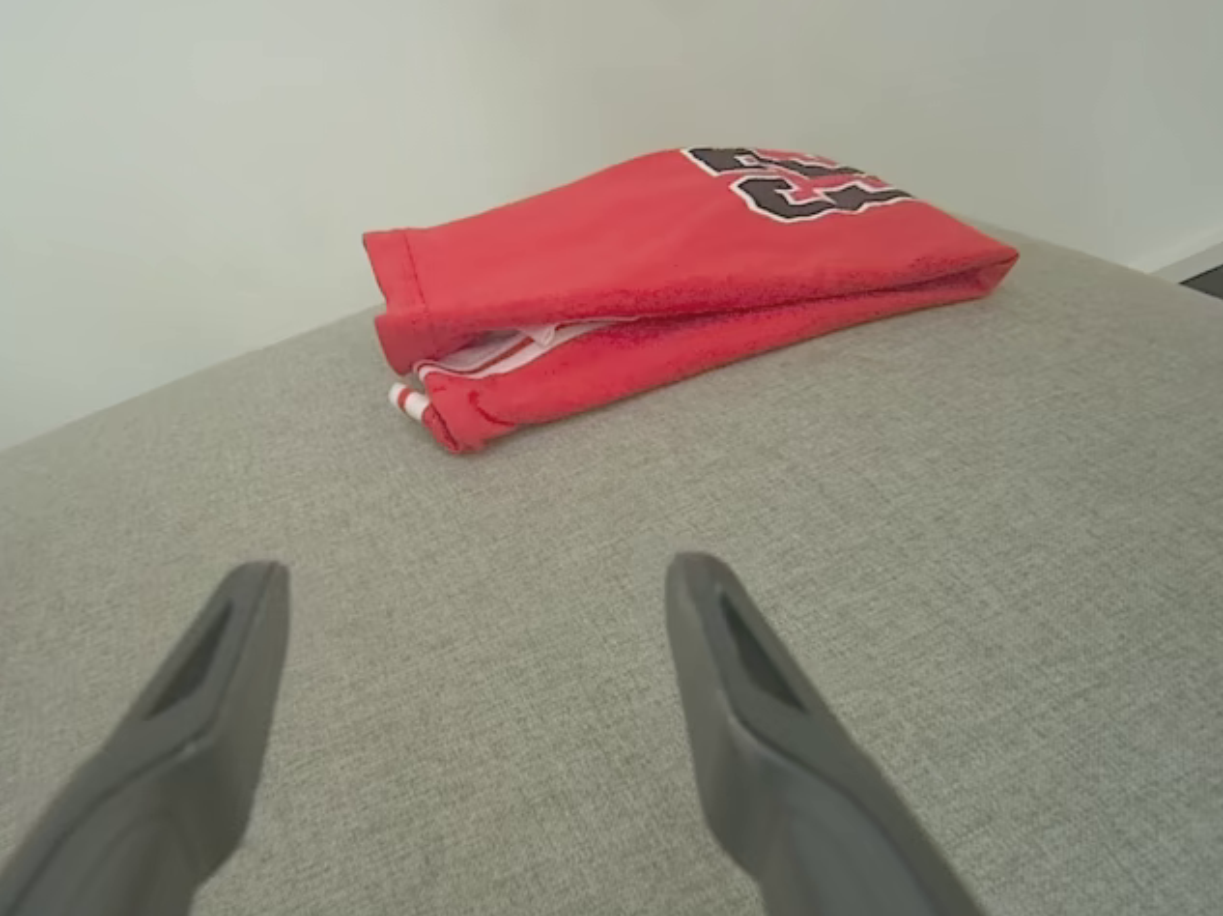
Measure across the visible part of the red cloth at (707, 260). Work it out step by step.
Real size ~ 20.0 cm
Edges: (385, 352), (920, 200)
Size in pixels = sqrt((920 - 385)**2 + (352 - 200)**2) = 556 px
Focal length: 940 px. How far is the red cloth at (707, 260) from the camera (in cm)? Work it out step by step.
Distance from the camera = focal length * real size / size in pixels = 940 * 20.0 / 556 = 33.8 cm
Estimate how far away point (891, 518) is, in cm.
23.7
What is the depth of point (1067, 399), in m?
0.260
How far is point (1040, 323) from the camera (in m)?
0.296
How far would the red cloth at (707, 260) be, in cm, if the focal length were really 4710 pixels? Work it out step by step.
Distance from the camera = focal length * real size / size in pixels = 4710 * 20.0 / 556 = 169.4 cm
